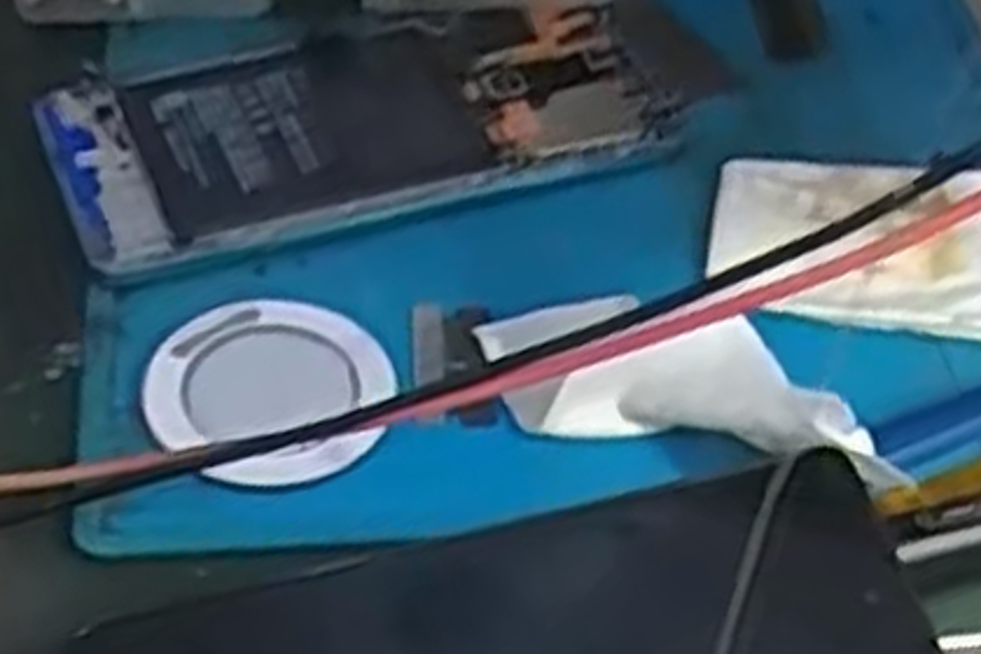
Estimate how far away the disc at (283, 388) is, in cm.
38.4
